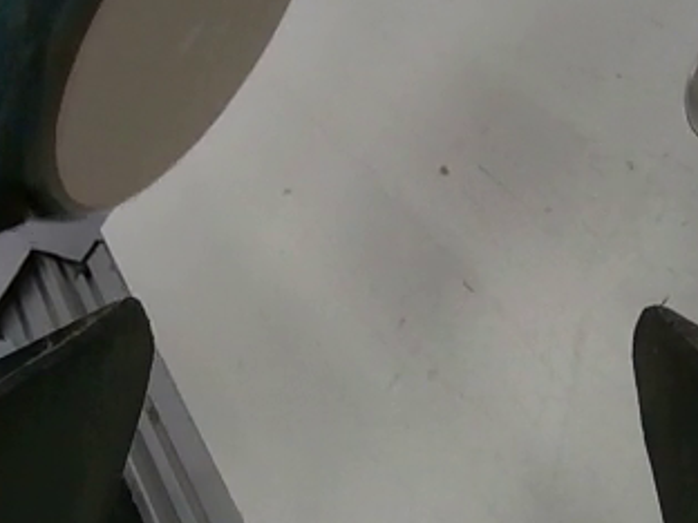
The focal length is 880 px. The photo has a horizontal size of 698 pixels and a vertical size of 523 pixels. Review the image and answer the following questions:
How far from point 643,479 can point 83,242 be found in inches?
20.82

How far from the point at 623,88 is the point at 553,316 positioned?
0.109 metres

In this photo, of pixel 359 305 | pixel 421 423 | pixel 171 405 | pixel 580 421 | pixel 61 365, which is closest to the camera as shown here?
pixel 61 365

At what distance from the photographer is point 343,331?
0.463 meters

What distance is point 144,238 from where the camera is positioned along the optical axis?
631 mm

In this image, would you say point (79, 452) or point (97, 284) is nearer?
point (79, 452)

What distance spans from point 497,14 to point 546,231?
0.441 ft

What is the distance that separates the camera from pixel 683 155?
355 millimetres

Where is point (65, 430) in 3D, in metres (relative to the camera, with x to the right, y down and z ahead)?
(-0.037, 0.022, 0.119)

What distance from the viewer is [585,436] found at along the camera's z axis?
0.349 metres

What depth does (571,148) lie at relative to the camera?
1.300ft

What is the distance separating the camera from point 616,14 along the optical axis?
401 millimetres

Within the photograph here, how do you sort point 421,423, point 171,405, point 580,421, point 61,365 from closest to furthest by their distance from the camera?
point 61,365 → point 580,421 → point 421,423 → point 171,405

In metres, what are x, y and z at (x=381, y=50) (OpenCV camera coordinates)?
(0.020, -0.125, 0.513)

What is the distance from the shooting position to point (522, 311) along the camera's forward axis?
38.8 cm

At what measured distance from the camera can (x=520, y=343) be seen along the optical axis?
38.4cm

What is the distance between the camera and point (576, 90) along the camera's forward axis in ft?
1.327

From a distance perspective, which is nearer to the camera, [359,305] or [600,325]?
[600,325]

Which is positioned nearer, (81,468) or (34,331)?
(81,468)

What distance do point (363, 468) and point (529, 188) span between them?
0.155 metres

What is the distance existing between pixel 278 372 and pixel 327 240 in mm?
77

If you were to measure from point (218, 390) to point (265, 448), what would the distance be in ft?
0.196

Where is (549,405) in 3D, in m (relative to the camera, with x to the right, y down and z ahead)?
(0.084, 0.060, 0.365)
